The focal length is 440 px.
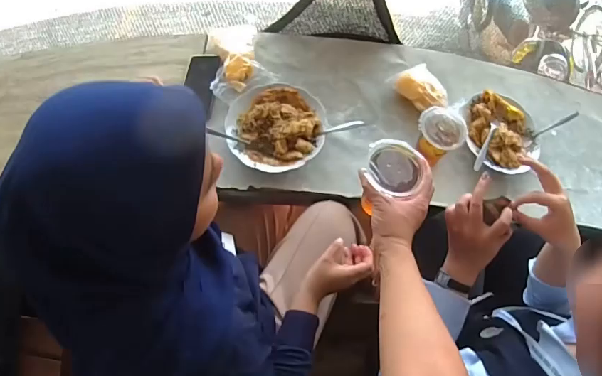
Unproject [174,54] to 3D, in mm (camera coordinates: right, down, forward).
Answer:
(-288, -320, 963)

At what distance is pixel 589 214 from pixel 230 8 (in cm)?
96.8

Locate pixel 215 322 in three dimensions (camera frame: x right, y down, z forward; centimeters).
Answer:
(-9.9, 15.3, 48.2)

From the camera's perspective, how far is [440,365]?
419 mm

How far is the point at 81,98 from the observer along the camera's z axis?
12.89 inches

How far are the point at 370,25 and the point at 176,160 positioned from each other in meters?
0.782

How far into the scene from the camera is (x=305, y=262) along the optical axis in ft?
2.584

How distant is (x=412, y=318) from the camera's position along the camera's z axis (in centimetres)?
48.0

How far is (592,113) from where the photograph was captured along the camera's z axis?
99.3 cm

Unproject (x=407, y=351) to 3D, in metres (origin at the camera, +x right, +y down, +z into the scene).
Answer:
(0.118, 0.177, 0.447)

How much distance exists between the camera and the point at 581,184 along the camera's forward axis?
909mm

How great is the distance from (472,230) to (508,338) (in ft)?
0.591

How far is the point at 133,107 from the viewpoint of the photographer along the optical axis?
1.085ft

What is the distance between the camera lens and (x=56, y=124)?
1.066 ft

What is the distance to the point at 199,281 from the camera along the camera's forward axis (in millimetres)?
500
